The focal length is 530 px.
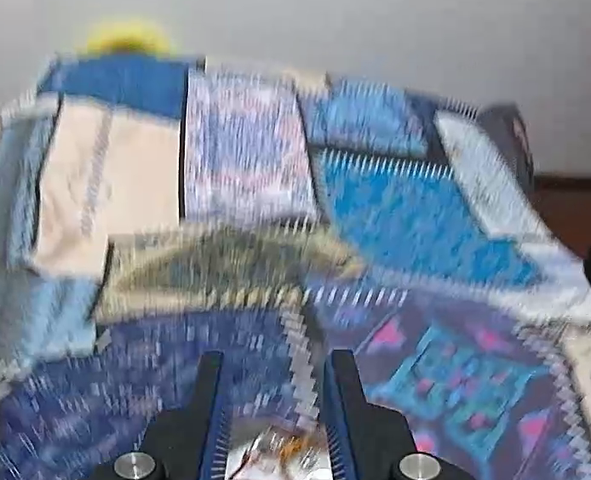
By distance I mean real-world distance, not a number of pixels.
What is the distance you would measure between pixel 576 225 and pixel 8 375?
6.275 feet

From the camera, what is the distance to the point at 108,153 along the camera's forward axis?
1.953 ft

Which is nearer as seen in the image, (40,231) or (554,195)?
(40,231)

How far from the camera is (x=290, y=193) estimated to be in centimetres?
64.2

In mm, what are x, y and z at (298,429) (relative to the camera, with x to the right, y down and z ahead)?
(2, 106, 280)

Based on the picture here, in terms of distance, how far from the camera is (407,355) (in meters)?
0.349

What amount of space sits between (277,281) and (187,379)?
0.118m

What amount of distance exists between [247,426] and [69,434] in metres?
0.105

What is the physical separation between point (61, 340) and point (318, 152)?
0.459 metres

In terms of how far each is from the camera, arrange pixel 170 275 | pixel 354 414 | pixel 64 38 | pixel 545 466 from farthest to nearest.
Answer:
pixel 64 38
pixel 170 275
pixel 545 466
pixel 354 414

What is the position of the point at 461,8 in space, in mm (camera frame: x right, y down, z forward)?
(516, -712, 1443)

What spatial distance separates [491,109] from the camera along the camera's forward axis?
1.620 meters

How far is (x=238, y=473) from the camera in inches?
10.06

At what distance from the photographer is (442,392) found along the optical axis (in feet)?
1.072

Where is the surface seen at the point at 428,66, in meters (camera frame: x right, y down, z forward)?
(0.420, -0.542, 1.545)

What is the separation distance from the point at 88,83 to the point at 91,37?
2.470 feet

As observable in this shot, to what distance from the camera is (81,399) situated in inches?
11.29

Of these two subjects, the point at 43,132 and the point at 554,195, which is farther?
the point at 554,195

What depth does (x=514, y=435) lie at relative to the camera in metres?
0.314

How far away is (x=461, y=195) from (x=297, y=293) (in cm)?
41.8

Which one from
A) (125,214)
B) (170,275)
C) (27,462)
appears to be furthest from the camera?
(125,214)

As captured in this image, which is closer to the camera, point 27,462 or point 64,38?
point 27,462

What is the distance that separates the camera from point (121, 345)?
1.060ft
